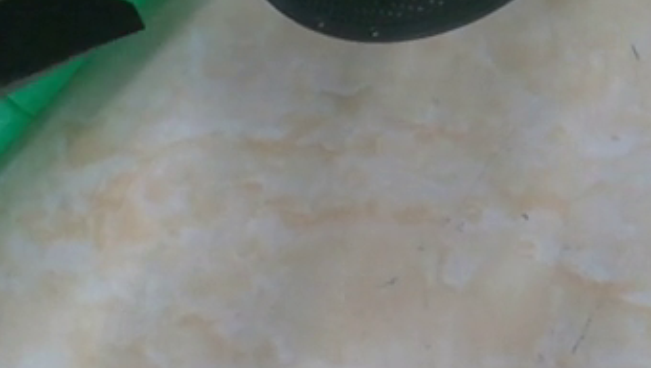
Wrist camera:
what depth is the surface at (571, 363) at It's roughly 32.6 centimeters from the lens.
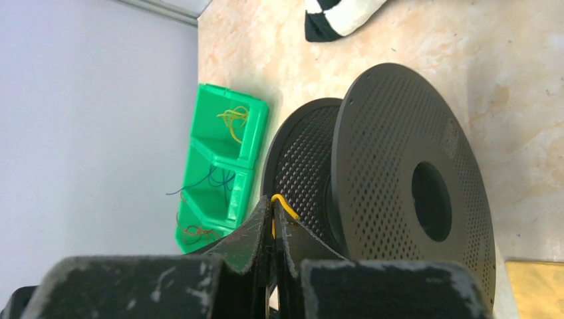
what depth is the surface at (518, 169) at It's roughly 23.9 centimeters from the lens.
